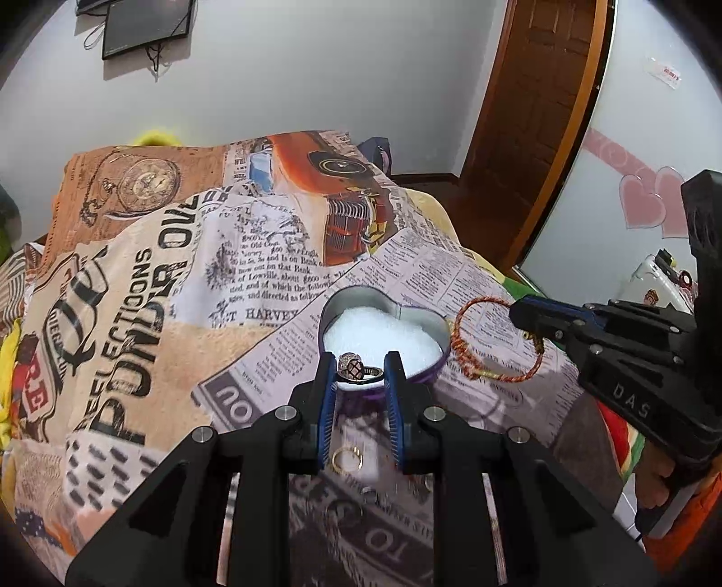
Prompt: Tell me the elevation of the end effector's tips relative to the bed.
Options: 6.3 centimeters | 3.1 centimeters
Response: 6.3 centimeters

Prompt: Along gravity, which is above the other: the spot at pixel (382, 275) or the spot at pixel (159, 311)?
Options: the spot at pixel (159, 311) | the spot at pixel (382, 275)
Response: the spot at pixel (159, 311)

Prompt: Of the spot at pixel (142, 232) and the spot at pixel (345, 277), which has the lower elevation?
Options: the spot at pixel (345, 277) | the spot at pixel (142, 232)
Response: the spot at pixel (345, 277)

